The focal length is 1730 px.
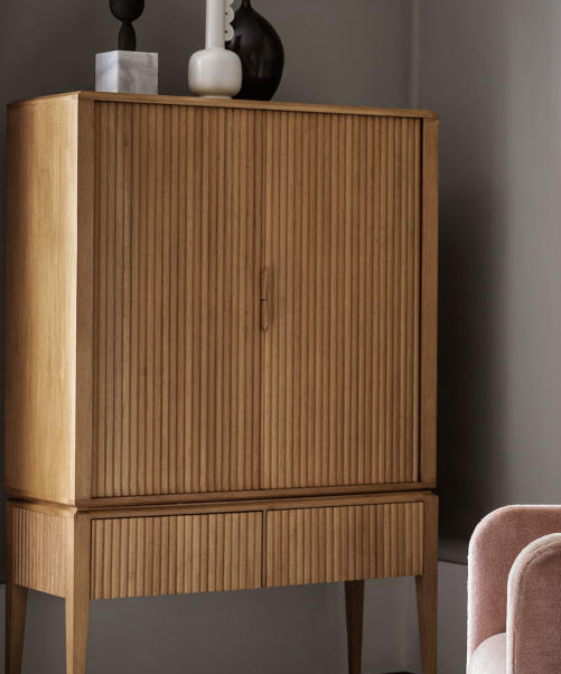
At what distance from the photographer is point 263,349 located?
4379mm

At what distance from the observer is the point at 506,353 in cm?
484

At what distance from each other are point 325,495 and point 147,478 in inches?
20.2

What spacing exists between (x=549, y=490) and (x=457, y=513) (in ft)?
1.40

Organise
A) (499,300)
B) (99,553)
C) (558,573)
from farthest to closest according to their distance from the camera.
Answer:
1. (499,300)
2. (99,553)
3. (558,573)

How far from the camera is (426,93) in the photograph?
17.0 ft

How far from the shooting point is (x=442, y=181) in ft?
16.7

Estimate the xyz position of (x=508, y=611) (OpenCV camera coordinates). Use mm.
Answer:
(352, 424, 2645)

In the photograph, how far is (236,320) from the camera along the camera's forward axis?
4.35 metres

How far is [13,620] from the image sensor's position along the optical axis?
14.5 feet

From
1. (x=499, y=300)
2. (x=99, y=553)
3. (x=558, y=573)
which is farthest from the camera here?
(x=499, y=300)

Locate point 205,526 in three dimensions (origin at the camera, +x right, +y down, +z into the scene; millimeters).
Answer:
(-185, 468, 4262)

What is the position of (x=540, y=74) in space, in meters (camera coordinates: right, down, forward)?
(0.71, -0.72, 4.71)

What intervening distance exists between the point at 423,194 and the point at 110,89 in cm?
88

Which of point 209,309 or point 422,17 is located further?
point 422,17

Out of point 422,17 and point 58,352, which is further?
point 422,17

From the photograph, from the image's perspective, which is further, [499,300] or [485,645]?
[499,300]

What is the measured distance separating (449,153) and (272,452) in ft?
3.93

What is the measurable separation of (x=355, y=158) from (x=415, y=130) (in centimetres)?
22

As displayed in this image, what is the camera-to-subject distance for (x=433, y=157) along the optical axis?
4640mm

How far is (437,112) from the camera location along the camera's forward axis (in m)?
5.14

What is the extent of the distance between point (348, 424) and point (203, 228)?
0.64 meters

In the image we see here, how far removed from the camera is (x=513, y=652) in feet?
8.59
